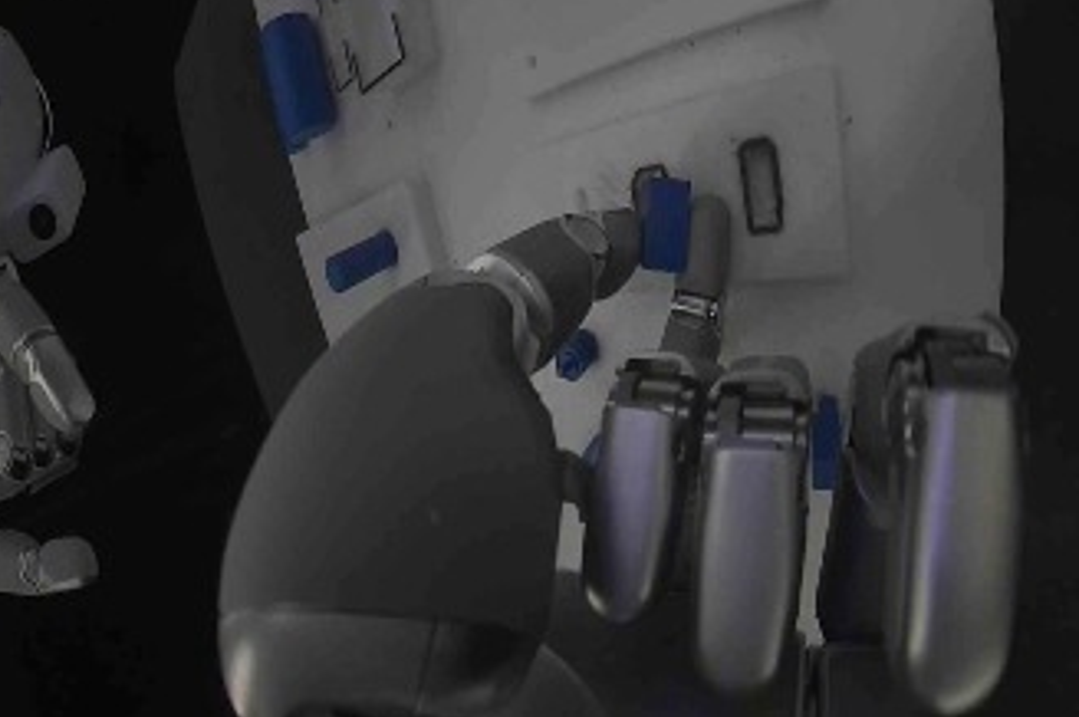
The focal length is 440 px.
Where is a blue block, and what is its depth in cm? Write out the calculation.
Location: (291, 54)
Edges: (283, 18), (312, 136)
Size in the image = √((312 − 283)² + (136 − 18)²) = 122 px
Actual size ≈ 6.0 cm
Depth = focal length × actual size ÷ size in the image = 440 × 6.0 ÷ 122 = 21.6 cm
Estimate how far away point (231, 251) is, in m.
0.436
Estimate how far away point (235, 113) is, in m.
0.331
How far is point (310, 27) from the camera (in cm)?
21.7
